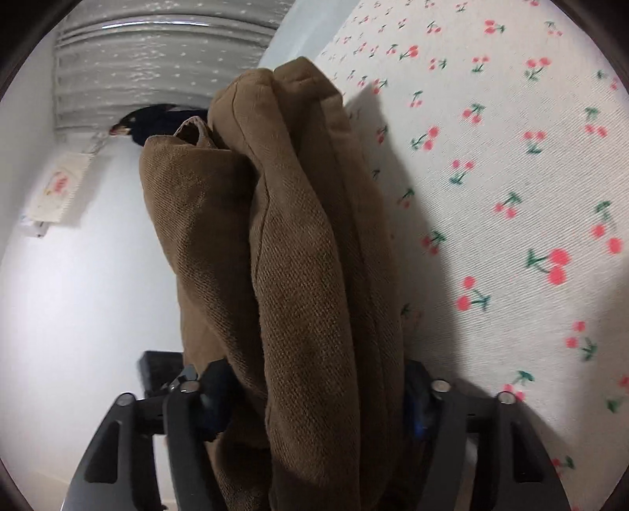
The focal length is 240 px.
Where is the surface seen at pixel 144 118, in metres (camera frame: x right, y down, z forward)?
(-1.579, -1.436, 1.441)

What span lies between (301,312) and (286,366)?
17mm

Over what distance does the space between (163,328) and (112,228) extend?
930 mm

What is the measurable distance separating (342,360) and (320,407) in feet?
0.05

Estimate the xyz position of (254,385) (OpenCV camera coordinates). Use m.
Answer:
(-0.023, 0.040, 0.080)

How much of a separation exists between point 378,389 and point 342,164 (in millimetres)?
94

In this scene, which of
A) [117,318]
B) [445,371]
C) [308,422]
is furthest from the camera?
[117,318]

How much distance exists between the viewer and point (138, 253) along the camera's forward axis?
1481 mm

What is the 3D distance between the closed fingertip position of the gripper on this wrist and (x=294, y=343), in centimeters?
6.4

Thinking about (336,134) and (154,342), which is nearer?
(336,134)

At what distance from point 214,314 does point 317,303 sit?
40mm

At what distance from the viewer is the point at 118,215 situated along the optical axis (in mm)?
1449

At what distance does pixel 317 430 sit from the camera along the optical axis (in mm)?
61

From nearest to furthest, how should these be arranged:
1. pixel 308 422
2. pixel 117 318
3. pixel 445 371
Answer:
pixel 308 422
pixel 445 371
pixel 117 318

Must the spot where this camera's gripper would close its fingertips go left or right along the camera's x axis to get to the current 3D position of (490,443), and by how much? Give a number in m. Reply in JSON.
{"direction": "right", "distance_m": 0.054}

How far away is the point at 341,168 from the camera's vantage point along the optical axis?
10.2cm

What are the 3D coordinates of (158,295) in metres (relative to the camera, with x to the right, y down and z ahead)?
(-1.154, 0.149, 1.490)

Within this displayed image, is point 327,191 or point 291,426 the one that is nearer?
point 291,426

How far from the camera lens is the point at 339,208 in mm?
95

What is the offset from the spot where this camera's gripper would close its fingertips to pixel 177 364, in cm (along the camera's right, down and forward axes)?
(-21.5, 10.1, 18.0)

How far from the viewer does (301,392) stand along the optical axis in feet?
0.21

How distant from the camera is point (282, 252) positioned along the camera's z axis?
0.248ft

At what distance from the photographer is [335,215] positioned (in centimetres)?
9.4

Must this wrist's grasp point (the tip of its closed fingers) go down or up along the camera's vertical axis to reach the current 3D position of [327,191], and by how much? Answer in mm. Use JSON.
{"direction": "up", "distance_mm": 72}

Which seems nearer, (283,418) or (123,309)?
(283,418)

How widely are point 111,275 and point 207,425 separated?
6.345ft

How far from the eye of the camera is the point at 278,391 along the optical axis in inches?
2.57
